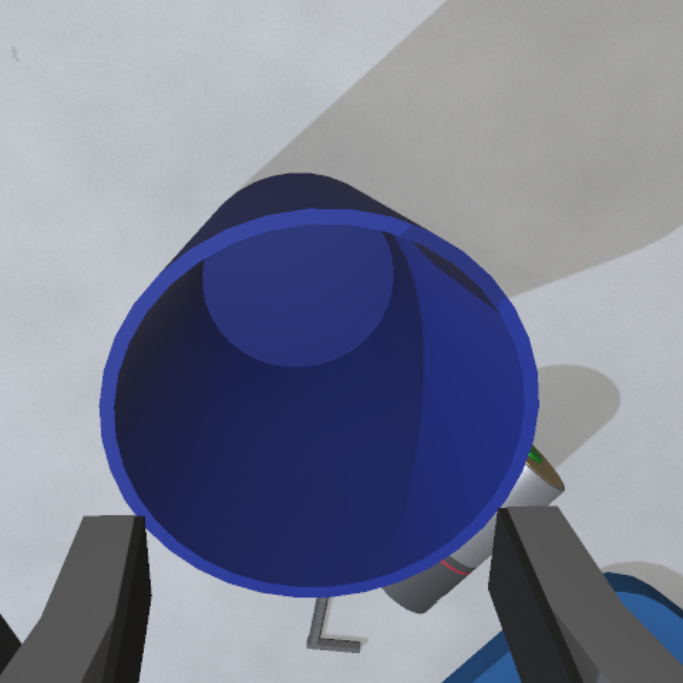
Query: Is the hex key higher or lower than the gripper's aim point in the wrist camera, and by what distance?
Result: 12.9 cm down
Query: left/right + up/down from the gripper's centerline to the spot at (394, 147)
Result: 2.9 cm to the right, then 4.2 cm up
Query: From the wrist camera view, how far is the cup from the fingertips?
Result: About 10.7 cm
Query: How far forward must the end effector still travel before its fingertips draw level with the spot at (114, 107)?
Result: About 12.6 cm
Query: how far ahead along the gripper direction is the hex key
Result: About 11.6 cm
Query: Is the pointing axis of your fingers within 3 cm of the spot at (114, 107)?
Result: Nope
